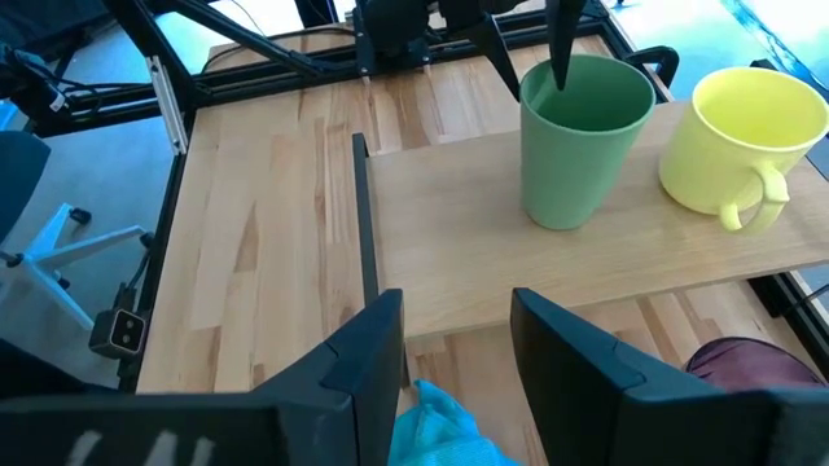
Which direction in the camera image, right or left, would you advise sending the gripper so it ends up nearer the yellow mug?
right
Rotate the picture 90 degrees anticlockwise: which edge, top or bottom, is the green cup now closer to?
top
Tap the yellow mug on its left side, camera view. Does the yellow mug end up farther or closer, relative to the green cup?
farther
